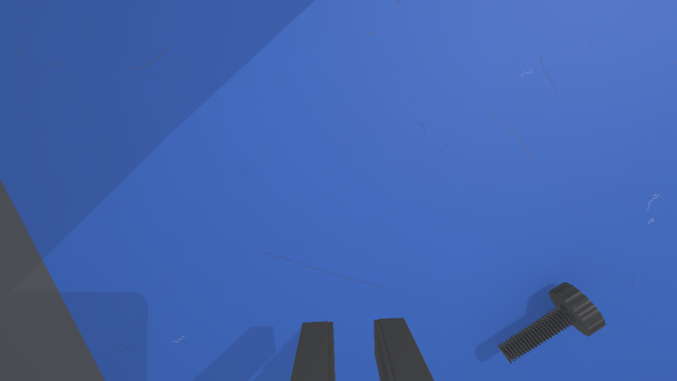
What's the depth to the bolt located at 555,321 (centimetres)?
16.6 centimetres.

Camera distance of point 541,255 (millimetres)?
176 millimetres.

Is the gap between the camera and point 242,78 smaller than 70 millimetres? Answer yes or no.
No.

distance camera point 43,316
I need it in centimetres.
17.2 centimetres.

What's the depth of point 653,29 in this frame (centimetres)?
16.1 centimetres.

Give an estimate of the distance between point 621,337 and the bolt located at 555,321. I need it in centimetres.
5.3 centimetres.

